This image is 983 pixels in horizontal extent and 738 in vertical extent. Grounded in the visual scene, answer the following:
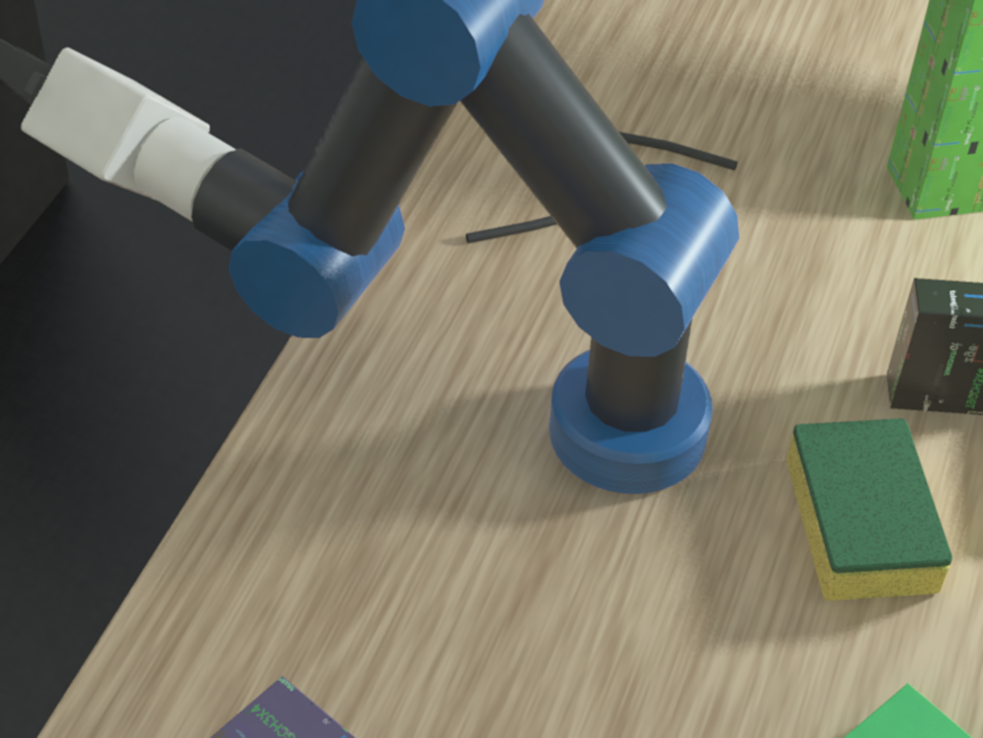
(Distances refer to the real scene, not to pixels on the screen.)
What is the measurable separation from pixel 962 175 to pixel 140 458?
1.089 metres

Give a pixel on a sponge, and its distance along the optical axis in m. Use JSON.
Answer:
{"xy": [867, 509], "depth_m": 0.960}

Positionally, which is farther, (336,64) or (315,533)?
(336,64)

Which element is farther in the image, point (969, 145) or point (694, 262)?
point (969, 145)

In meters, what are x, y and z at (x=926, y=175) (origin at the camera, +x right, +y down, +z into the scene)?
(0.280, -0.124, 1.135)

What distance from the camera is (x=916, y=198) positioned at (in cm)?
115.6

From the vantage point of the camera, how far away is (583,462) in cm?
99.3

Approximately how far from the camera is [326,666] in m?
0.921

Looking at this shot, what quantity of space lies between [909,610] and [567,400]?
0.220 m

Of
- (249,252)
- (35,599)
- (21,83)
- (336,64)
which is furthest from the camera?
(336,64)

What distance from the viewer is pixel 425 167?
1187mm

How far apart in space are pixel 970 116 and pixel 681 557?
13.81 inches

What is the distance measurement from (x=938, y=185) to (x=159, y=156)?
1.634ft

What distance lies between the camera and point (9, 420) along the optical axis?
1985mm

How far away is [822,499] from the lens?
37.94 inches

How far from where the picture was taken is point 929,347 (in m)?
1.011

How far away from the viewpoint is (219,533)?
3.203 ft

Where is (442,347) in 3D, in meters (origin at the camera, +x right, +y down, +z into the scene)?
(-0.030, -0.013, 1.076)
